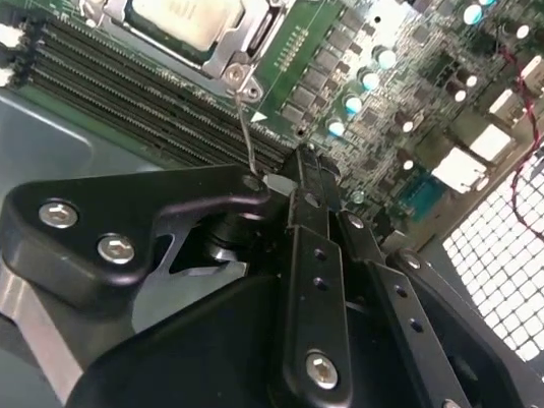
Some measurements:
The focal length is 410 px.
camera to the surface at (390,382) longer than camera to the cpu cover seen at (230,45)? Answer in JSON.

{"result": false}

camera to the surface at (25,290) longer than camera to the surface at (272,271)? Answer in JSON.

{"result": false}

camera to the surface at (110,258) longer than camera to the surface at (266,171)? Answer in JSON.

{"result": false}

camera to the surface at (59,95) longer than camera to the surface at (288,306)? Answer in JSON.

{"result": true}

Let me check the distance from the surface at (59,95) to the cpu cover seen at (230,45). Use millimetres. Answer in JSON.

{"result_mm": 91}

